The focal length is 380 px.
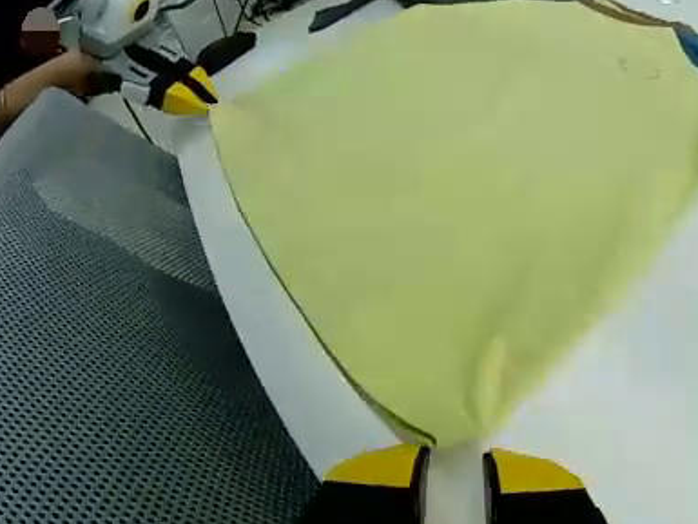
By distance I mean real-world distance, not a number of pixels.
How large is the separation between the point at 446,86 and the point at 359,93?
6.8 centimetres

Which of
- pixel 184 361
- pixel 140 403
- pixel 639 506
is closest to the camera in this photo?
pixel 639 506

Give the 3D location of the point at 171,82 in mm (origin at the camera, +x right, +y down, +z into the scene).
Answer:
(-187, -173, 322)

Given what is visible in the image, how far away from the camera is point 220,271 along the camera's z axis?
219 millimetres

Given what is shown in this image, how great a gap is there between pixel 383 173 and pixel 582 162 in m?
0.111

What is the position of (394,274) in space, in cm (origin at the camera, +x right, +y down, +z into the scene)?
(2.0, 0.6, 17.1)

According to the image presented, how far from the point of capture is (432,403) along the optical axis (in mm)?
133

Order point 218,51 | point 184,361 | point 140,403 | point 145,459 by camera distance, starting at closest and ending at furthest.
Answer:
point 145,459 < point 140,403 < point 184,361 < point 218,51

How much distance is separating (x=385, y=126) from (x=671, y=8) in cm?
41.9

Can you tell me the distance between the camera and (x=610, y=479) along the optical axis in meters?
0.093

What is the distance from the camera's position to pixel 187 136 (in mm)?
359

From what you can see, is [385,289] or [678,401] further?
[385,289]

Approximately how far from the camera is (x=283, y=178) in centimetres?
24.4

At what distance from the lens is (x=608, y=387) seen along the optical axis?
0.111 metres

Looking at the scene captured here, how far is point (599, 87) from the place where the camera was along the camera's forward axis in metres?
0.198

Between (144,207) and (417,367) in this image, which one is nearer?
(417,367)

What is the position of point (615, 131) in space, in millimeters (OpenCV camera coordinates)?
(149, -80, 172)

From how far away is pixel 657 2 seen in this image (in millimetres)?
274

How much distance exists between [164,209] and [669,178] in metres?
0.394

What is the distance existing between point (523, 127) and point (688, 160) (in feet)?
0.332

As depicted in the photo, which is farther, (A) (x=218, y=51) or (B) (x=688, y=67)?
(A) (x=218, y=51)

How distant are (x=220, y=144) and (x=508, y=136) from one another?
236mm

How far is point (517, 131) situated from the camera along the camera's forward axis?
19.7cm
